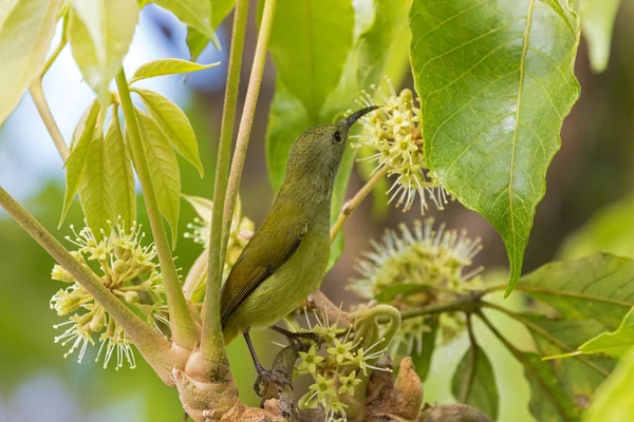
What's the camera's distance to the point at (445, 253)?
19.9 in.
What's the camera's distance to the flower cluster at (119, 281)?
15.0 in.
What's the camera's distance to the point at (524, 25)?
14.8 in.
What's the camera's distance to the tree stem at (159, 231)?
14.2 in.
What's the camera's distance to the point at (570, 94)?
14.2 in.
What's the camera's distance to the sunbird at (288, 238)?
18.2 in.
